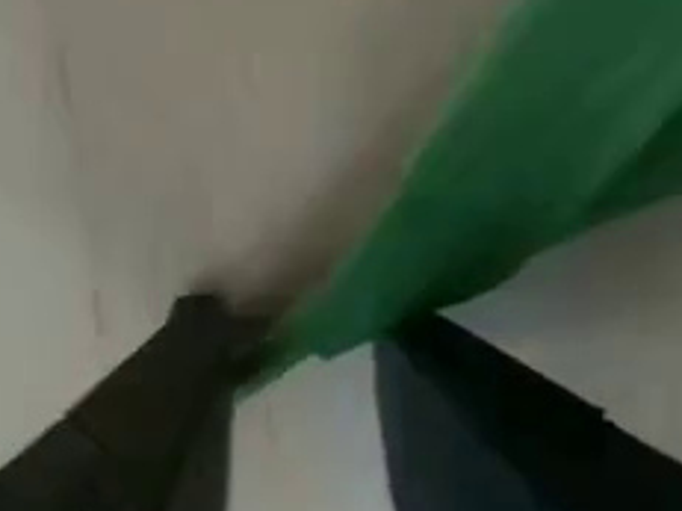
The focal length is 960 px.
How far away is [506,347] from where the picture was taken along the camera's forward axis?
10.7 cm

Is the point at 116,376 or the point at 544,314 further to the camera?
the point at 544,314

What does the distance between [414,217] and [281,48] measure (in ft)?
0.070

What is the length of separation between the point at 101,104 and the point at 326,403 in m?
0.045

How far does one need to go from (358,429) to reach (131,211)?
40 millimetres

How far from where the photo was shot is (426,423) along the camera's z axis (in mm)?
90

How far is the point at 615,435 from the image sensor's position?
0.076m

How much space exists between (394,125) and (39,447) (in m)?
0.042

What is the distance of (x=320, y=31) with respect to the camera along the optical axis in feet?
0.270

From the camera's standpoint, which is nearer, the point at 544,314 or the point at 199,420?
the point at 199,420

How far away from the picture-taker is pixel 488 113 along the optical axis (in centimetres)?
8.5

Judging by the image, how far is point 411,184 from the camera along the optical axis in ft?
0.300

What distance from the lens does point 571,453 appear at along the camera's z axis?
0.238ft

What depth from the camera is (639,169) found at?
3.50 inches

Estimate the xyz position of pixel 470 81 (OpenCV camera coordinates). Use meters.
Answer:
(0.011, -0.015, 0.085)

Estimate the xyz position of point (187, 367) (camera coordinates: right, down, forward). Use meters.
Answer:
(-0.014, 0.010, 0.084)

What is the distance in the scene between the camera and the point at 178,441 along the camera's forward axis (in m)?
0.071

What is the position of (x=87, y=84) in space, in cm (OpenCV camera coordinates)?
(-2.3, -1.6, 8.5)

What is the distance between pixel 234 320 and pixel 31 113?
3.0cm
